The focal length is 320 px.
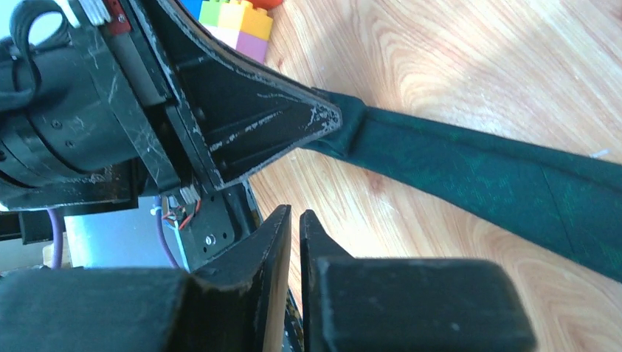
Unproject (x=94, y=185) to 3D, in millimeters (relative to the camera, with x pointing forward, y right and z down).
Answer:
(226, -157, 7)

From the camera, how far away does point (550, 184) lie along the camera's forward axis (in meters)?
0.146

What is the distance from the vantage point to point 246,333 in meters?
0.059

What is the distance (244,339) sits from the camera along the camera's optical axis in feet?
0.197

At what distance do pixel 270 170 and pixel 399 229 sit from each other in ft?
0.409

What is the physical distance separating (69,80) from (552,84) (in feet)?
0.708

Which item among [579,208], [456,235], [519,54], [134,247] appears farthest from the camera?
[134,247]

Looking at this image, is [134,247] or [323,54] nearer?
[323,54]

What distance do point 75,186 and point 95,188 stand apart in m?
0.012

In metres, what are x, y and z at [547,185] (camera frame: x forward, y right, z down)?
(0.147, 0.110, 0.004)

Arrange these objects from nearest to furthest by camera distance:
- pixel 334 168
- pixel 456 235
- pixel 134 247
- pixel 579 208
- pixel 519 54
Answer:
pixel 579 208
pixel 519 54
pixel 456 235
pixel 334 168
pixel 134 247

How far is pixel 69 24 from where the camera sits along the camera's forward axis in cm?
10.6

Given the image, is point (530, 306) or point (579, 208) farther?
point (530, 306)

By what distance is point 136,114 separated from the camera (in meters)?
0.125

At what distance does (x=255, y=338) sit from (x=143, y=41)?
112 mm

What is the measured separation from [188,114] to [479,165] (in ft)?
0.476

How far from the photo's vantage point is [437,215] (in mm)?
189

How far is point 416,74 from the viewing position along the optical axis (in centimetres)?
19.3

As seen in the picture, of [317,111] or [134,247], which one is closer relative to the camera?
[317,111]

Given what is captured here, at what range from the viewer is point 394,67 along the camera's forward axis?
202 mm

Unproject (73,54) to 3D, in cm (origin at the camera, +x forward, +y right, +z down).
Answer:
(12.8, -9.8, -5.0)

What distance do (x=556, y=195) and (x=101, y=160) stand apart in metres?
0.208

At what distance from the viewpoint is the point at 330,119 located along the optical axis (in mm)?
188
